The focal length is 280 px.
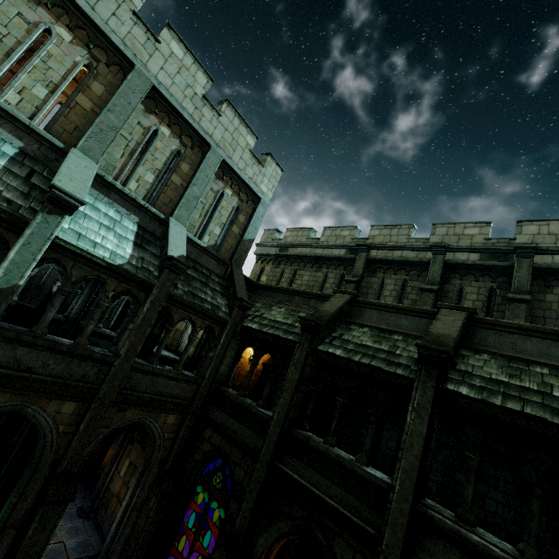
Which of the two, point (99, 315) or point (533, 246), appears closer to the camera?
point (99, 315)

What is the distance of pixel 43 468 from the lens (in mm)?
7074

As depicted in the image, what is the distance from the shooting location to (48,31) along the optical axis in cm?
732

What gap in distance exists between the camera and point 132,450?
10977 mm

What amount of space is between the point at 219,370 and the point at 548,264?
12.4 metres

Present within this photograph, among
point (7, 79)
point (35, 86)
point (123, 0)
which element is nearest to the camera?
point (35, 86)

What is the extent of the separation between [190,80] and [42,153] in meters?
5.55

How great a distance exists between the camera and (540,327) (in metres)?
6.86

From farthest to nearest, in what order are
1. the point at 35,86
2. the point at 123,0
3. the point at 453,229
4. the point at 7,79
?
the point at 453,229 > the point at 7,79 > the point at 123,0 > the point at 35,86

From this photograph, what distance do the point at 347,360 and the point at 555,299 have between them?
778 cm

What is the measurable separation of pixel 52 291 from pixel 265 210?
9.52 m

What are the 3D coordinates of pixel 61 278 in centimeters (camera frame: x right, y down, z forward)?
(-898, -5, 1152)

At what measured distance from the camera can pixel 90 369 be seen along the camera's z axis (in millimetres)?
7543

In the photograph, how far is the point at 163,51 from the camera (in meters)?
9.23

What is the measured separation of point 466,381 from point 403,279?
6.95 meters

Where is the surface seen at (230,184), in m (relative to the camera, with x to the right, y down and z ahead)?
(-2.11, -4.06, 11.98)

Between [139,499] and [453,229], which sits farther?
[453,229]

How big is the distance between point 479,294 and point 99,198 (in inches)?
543

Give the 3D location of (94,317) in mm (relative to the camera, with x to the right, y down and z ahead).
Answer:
(-5065, 1042, 7664)

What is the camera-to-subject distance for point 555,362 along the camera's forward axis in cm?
650

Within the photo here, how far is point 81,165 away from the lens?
7.56m

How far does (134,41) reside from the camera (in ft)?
28.1

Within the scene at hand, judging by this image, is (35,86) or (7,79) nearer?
(35,86)
